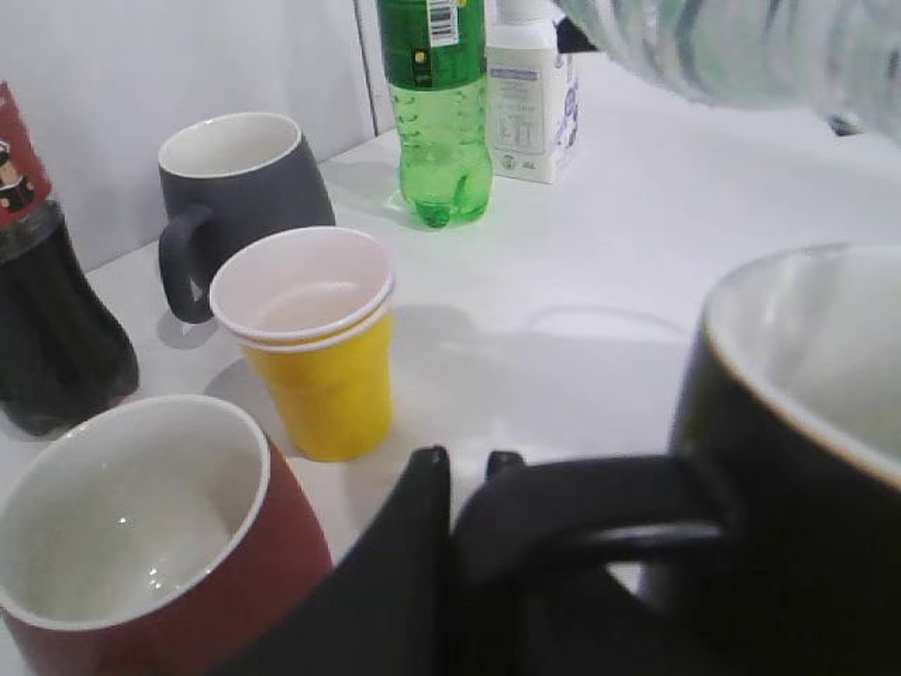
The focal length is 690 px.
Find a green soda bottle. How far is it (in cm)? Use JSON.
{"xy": [439, 106], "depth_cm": 40.0}
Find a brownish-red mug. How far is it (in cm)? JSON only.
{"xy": [142, 551], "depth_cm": 24.6}
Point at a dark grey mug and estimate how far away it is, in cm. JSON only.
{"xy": [232, 190], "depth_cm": 34.6}
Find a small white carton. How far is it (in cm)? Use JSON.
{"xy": [534, 99], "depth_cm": 45.6}
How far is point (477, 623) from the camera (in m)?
0.078
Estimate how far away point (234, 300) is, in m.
0.269
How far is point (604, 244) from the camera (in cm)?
42.4
